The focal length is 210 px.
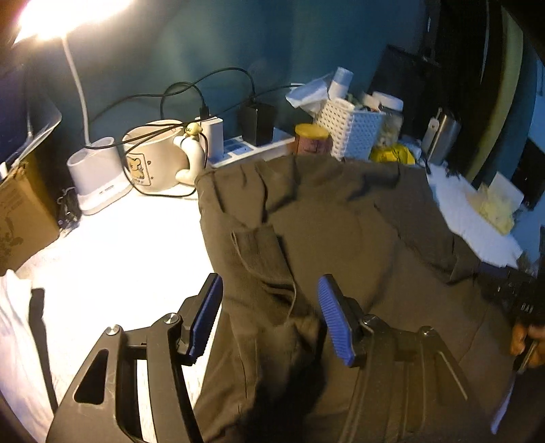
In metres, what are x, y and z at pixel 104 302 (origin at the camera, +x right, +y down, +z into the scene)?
(-0.169, 0.078, 0.152)

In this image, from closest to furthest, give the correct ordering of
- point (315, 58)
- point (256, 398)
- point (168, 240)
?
1. point (256, 398)
2. point (168, 240)
3. point (315, 58)

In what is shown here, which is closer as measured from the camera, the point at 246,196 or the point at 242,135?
the point at 246,196

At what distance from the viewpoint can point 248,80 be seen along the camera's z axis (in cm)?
26.2

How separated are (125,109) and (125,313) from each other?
0.296 metres

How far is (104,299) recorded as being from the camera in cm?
15.3

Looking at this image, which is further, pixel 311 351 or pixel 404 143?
pixel 404 143

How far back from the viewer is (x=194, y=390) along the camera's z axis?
12.0cm

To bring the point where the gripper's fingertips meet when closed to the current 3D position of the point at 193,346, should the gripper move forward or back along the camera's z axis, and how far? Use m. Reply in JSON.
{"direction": "back", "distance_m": 0.067}

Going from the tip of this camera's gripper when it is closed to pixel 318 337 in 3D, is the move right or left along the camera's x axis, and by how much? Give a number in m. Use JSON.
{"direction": "right", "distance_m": 0.041}

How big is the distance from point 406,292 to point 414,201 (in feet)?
0.542

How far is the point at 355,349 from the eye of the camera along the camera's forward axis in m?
0.061

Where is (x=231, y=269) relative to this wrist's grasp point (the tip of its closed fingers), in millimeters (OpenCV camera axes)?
(-34, 4, 45)

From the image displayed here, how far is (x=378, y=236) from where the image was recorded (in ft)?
0.786

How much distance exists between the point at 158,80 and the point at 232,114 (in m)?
0.135

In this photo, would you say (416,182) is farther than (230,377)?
Yes

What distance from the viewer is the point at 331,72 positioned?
0.281m

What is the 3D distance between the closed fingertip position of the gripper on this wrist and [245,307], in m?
0.047

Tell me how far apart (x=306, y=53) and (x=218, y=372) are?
1.380 ft

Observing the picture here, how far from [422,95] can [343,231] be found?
0.596 meters

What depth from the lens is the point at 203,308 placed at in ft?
0.266

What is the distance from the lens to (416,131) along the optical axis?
50.1 centimetres

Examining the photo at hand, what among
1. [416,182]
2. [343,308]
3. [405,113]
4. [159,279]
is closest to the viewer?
[343,308]

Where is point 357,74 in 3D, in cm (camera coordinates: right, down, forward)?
(15.9, -27.8, 28.8)

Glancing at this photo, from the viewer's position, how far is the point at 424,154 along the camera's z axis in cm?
43.9

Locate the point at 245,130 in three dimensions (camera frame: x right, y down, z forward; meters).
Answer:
(-0.042, -0.157, 0.318)

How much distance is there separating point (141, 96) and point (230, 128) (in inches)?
6.45
